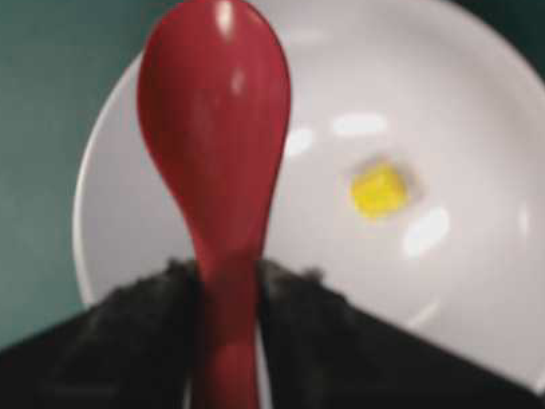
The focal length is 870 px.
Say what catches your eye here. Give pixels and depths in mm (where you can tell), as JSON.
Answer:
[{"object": "yellow hexagonal prism block", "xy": [379, 188], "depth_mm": 295}, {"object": "spoon", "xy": [216, 90]}, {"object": "bowl", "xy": [488, 280], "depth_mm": 284}]

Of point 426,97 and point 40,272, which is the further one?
point 40,272

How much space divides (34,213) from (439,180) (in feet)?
0.53

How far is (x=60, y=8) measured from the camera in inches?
13.22

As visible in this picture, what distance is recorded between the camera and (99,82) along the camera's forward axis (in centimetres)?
33.5

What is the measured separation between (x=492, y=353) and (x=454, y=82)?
0.275ft

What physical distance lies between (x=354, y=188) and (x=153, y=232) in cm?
7.1

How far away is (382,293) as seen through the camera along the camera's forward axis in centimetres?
30.7

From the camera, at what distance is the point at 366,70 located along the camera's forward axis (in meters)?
0.29

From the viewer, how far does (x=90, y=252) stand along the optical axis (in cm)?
27.3

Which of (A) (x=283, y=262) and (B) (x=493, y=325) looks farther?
(A) (x=283, y=262)

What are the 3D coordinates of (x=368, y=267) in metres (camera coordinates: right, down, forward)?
(0.034, 0.022, 0.309)

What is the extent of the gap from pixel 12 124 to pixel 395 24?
16.4 cm

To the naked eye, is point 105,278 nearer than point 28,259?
Yes

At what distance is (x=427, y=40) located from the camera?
0.26 meters

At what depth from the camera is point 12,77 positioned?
1.125 ft

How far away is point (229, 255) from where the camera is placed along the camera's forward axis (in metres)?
0.16

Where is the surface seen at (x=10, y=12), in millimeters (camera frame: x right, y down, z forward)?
(-102, -75, 341)
